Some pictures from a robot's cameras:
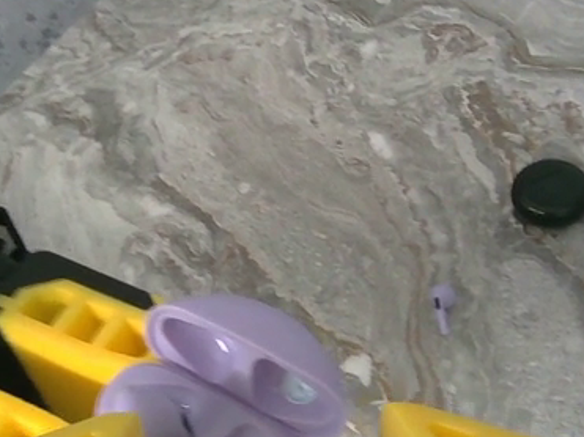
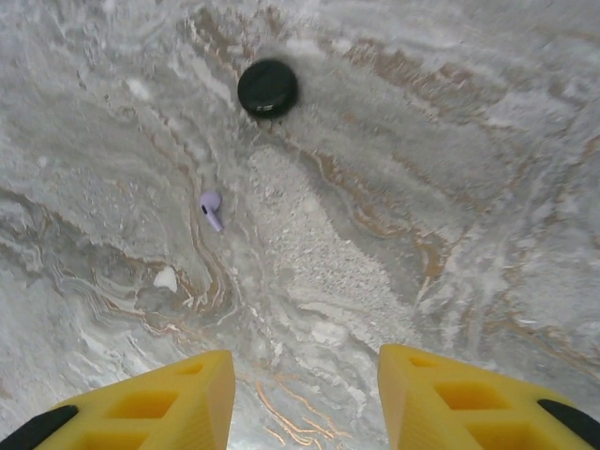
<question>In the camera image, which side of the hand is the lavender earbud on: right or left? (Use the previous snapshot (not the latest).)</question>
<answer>Right.</answer>
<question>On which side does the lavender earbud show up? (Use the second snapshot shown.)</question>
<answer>Left.</answer>
